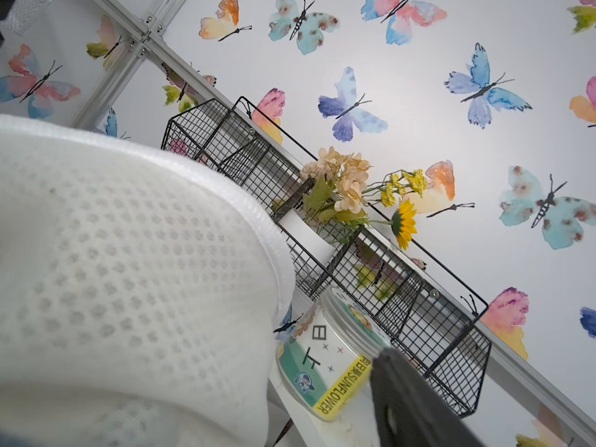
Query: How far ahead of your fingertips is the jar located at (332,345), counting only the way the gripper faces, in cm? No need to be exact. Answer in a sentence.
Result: Looking down the gripper's axis, the fingertips are behind the jar located at (332,345) by 14 cm.
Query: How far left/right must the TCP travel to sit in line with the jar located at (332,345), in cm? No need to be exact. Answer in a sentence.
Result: The left-right offset of the jar located at (332,345) with respect to the end effector is 6 cm right.
